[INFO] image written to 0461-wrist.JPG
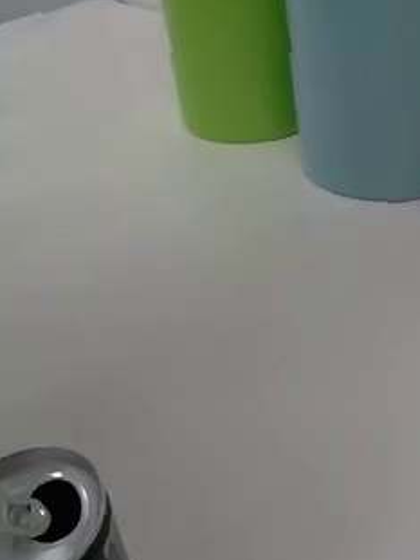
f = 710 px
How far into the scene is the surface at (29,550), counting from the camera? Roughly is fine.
~0.23 m.

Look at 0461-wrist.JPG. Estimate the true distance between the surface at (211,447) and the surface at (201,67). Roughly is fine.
~0.37 m.

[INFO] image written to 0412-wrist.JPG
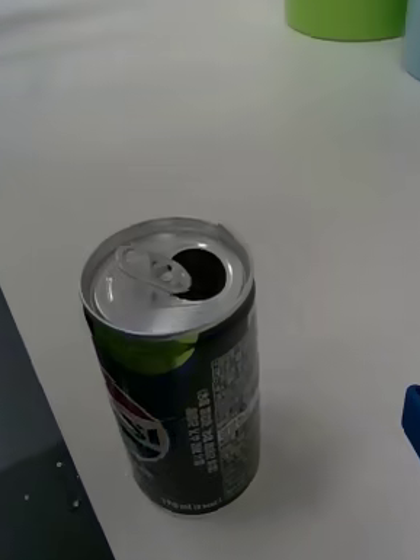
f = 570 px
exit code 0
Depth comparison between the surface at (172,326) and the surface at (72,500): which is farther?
The surface at (72,500).

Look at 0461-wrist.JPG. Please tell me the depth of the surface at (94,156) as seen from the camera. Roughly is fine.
~0.68 m.

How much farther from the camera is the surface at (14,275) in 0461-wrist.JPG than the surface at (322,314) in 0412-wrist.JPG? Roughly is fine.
0.24 m.

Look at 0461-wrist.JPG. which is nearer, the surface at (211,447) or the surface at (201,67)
The surface at (211,447).

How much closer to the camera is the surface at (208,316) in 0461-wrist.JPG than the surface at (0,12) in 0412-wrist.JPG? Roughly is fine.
0.26 m.

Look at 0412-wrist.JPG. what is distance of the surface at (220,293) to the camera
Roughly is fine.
~0.17 m.

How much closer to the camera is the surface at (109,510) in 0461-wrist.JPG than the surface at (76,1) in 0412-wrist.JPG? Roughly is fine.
0.49 m.

